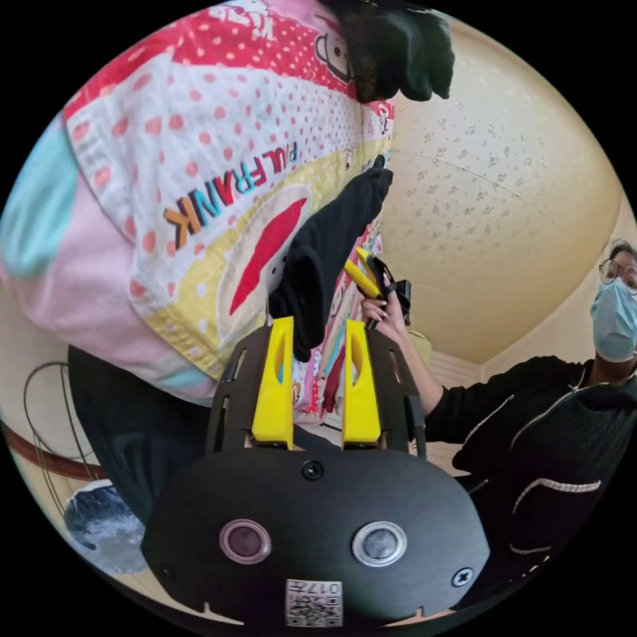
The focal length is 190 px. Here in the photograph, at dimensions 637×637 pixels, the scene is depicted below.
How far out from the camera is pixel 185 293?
129 millimetres

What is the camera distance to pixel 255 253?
208mm

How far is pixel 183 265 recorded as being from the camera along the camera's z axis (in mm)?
121

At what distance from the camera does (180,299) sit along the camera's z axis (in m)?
0.125

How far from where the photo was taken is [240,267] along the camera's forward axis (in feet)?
0.624

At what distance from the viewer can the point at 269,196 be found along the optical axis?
196 mm

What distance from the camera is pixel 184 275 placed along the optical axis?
12.4 cm

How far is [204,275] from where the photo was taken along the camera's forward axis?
146 millimetres

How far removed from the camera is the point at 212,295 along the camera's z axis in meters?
0.160
